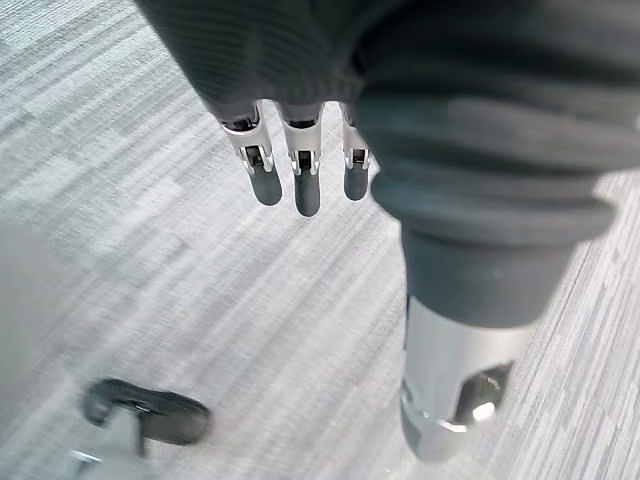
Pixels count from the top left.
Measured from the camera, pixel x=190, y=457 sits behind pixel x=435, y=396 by 39.4 cm.
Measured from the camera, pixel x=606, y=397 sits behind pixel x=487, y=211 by 99.3 cm.
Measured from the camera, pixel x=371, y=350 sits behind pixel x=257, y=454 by 10.6 cm.
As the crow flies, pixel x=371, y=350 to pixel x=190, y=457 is 36.4 cm.
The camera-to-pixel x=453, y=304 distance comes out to 7.5 cm.
